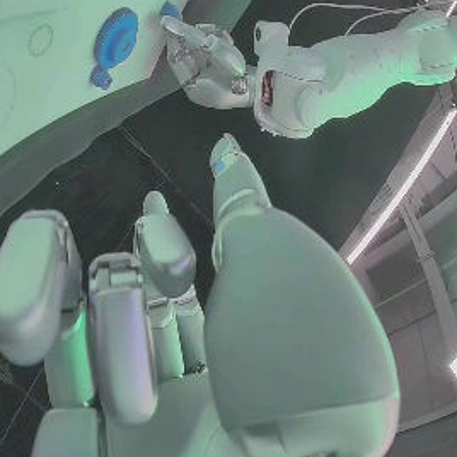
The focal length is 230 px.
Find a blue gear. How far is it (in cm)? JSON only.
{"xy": [116, 38], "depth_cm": 19.6}
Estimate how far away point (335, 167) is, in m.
1.15
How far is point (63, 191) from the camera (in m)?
0.59
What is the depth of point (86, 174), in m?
0.65
